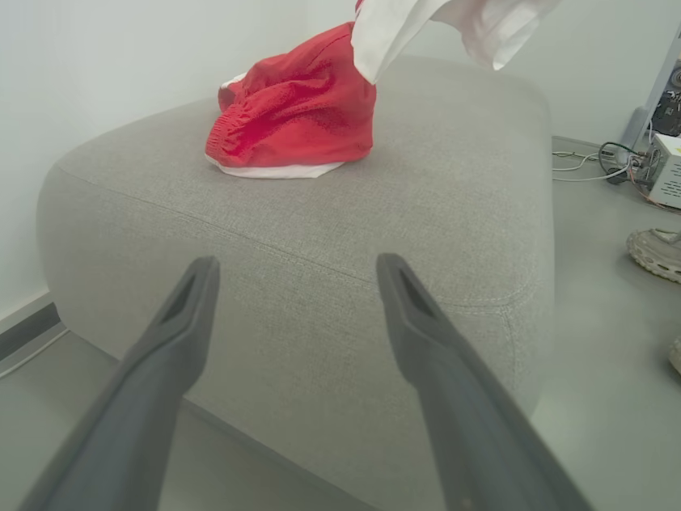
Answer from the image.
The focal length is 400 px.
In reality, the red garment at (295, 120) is eleven centimetres wide.
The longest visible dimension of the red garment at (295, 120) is sixteen centimetres.
